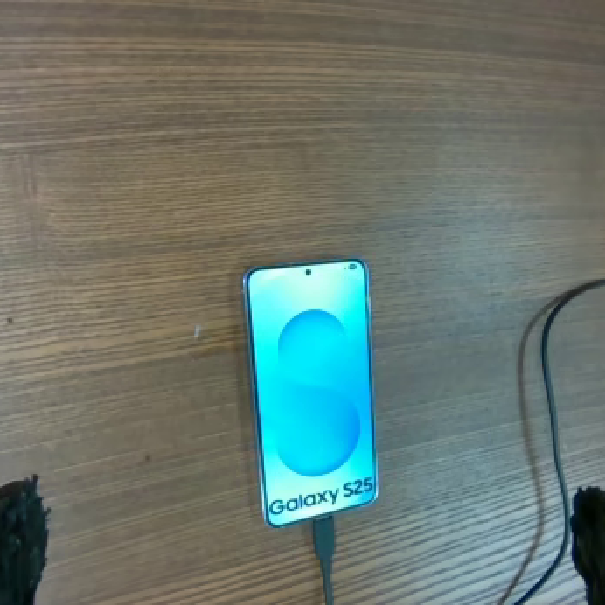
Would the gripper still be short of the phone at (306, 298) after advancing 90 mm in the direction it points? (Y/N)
Y.

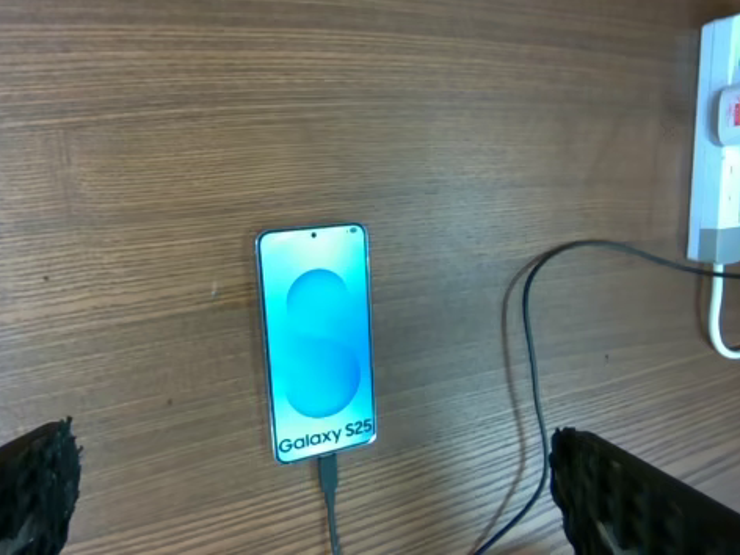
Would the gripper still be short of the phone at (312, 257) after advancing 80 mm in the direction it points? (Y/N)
Y.

